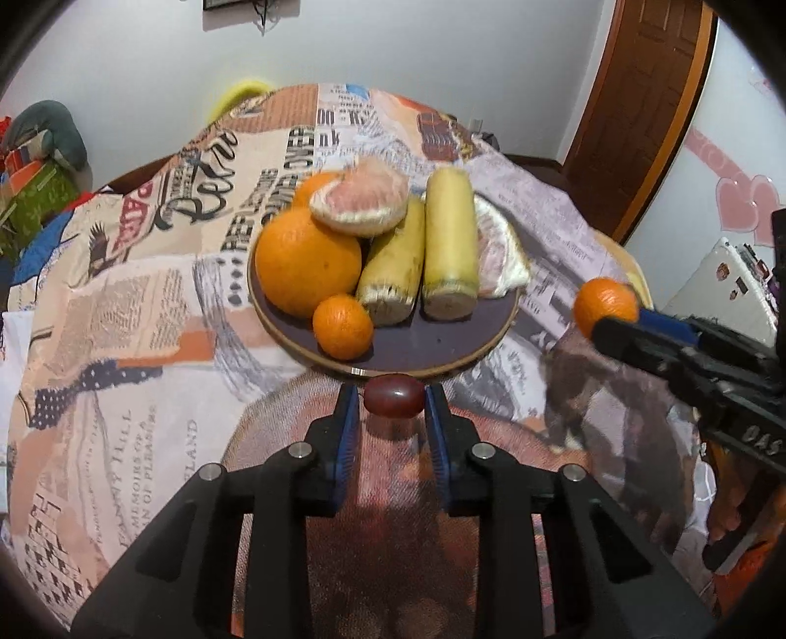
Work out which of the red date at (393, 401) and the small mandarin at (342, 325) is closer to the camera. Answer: red date
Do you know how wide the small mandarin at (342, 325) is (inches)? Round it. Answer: 1
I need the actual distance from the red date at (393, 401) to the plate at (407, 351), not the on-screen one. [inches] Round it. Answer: 2
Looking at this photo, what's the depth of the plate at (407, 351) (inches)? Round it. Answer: 7
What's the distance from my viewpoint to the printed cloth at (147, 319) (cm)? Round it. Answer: 16
